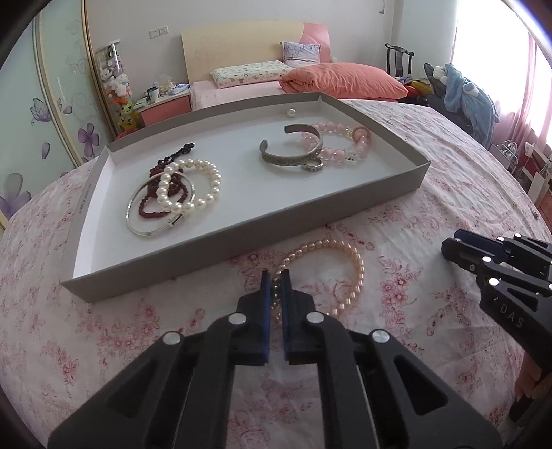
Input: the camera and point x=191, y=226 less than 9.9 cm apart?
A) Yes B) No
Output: B)
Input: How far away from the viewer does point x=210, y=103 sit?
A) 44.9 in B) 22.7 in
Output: A)
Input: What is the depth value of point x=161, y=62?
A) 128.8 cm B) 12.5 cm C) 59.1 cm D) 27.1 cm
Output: A)
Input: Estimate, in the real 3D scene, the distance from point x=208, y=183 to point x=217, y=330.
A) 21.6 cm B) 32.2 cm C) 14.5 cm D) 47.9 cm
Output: C)
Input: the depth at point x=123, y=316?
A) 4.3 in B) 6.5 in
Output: A)
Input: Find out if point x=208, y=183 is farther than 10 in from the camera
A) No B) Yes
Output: A)
